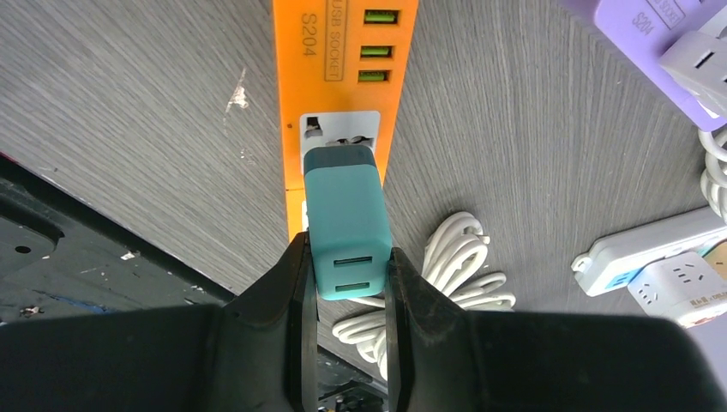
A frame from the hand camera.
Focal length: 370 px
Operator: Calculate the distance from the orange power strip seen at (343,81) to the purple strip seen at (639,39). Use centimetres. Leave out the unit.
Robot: 13.4
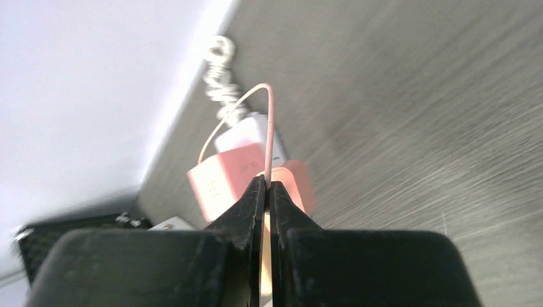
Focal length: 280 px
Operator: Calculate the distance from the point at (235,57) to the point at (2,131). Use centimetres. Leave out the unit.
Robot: 30.9
